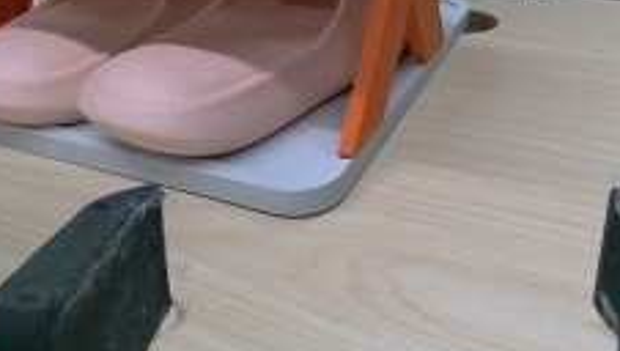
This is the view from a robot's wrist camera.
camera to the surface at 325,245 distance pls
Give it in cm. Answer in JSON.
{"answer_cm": 22.7}
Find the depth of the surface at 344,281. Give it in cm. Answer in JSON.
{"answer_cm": 21.1}
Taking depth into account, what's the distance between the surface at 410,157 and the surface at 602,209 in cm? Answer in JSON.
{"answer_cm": 8.4}
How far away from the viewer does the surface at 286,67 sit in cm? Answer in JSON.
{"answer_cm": 26.7}
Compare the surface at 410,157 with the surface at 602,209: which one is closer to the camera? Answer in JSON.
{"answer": "surface at 602,209"}
